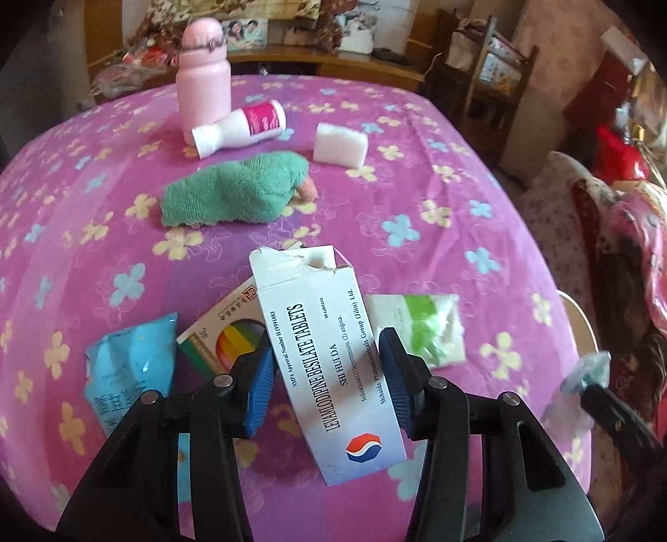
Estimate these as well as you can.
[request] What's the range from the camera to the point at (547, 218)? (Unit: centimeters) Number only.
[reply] 65.1
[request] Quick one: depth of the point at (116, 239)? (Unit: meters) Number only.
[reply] 0.181
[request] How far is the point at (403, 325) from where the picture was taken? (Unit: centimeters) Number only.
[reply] 15.7
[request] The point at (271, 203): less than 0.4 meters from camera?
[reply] Yep.
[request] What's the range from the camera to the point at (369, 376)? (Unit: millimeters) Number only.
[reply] 110
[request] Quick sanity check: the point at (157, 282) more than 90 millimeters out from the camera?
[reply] Yep.
